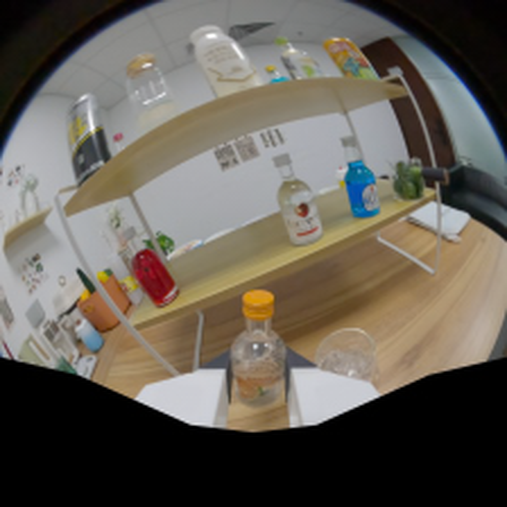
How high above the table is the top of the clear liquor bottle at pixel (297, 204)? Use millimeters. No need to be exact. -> 250 mm.
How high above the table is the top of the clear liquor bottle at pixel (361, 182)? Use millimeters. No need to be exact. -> 247 mm.
